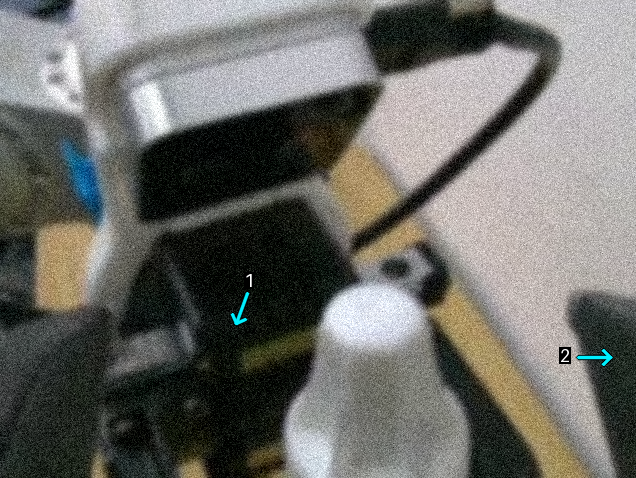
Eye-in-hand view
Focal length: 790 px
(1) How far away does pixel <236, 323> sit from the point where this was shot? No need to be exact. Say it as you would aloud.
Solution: One hundred forty-nine millimetres
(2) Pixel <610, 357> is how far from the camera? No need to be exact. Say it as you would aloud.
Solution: Ninety-eight millimetres
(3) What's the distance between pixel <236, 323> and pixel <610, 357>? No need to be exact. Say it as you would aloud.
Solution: Seventy-two millimetres
